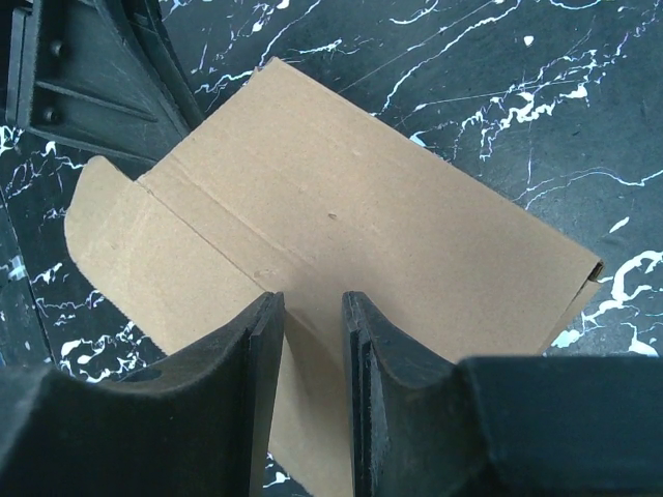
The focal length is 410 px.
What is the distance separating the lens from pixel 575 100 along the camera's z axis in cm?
19.8

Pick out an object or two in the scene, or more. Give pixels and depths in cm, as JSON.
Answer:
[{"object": "flat top panel", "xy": [342, 207], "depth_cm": 16.8}]

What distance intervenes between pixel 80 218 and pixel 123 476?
0.168 metres

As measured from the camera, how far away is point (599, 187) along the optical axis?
195 millimetres

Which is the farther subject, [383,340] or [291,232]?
[291,232]

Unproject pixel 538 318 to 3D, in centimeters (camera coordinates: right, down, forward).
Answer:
(7.7, 2.5, 15.2)

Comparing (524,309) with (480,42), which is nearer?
(524,309)

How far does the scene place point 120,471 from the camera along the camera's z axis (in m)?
0.042

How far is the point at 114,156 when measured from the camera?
0.648ft

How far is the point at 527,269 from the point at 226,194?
0.125 meters

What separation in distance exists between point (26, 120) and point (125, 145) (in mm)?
40

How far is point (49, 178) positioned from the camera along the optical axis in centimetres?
33.7

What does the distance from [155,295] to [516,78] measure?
0.202m

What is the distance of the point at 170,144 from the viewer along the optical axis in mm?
199

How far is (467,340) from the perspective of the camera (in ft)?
0.492

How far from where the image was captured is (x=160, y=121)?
0.637 ft

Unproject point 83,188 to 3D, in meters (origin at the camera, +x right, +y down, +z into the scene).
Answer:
(-0.113, -0.029, 0.183)
